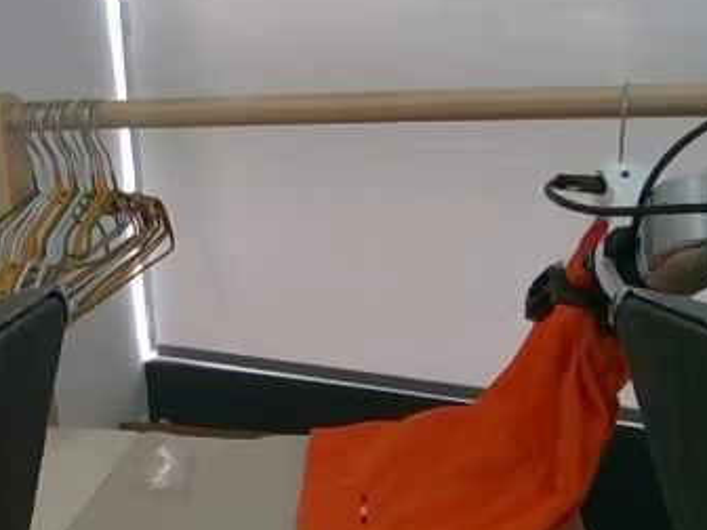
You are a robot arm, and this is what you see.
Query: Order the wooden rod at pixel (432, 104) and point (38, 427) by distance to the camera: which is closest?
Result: point (38, 427)
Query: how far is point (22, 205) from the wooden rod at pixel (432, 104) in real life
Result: 39.6 centimetres
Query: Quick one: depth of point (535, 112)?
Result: 65.4 centimetres
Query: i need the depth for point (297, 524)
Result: 63.0 centimetres
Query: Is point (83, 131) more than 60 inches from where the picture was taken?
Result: no
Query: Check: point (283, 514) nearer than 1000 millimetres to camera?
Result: yes
